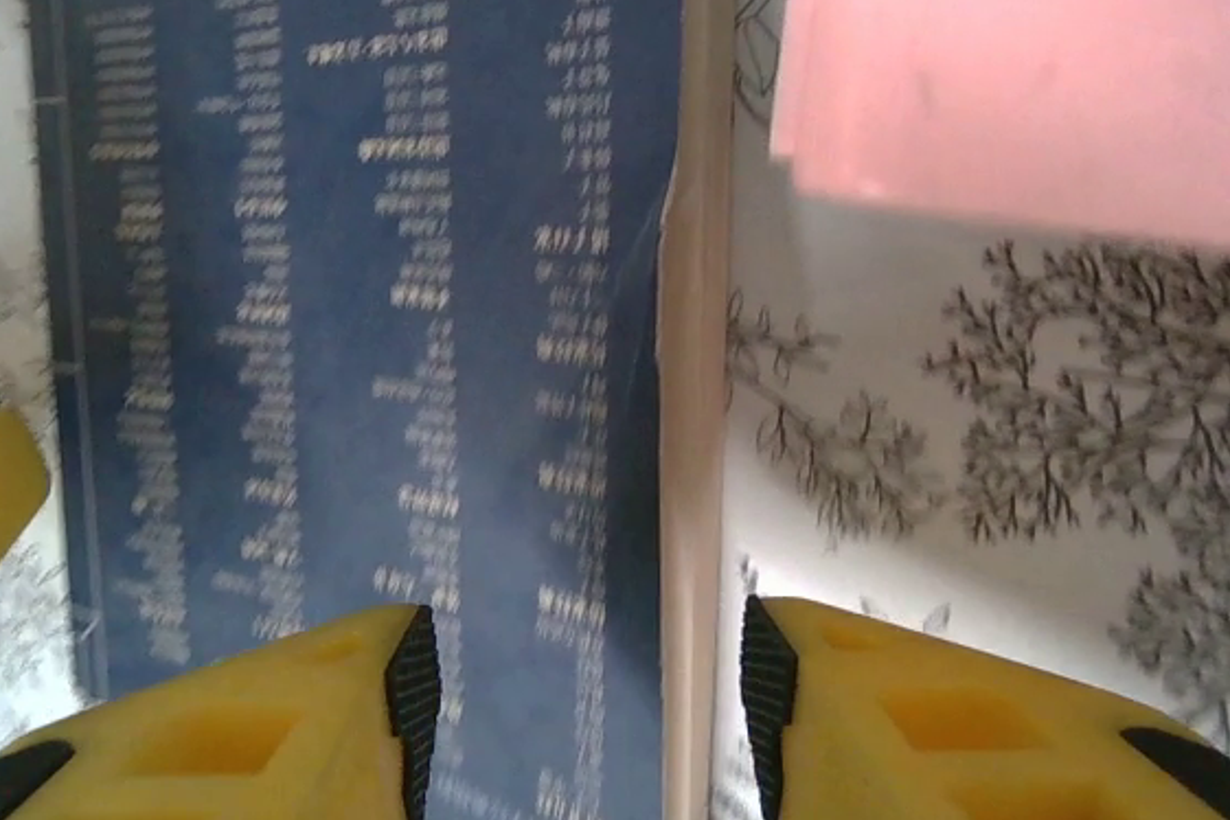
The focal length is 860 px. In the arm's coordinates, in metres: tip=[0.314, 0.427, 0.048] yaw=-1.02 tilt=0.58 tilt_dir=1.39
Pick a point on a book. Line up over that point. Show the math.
Book: at (354, 294)
Where the gripper would land: (648, 584)
Gap right in the picture ~ -0.045 m
Gap up in the picture ~ 0.037 m
Picture right, in the arm's axes = (cos(yaw), sin(yaw)) = (cos(-1.02), sin(-1.02)) = (0.523, -0.852)
Picture up, in the arm's axes = (-sin(yaw), cos(yaw)) = (0.852, 0.523)
Move = gap right * picture right + gap up * picture up = -0.045 * (0.523, -0.852) + 0.037 * (0.852, 0.523) = (0.008, 0.058) m
Goal = tip + move = (0.314, 0.427) + (0.008, 0.058) = (0.322, 0.485) m
Length of the move = sqrt(0.008**2 + 0.058**2) = 0.059 m
Lined up already (within 0.02 m)? 0.059 >= 0.02, so no
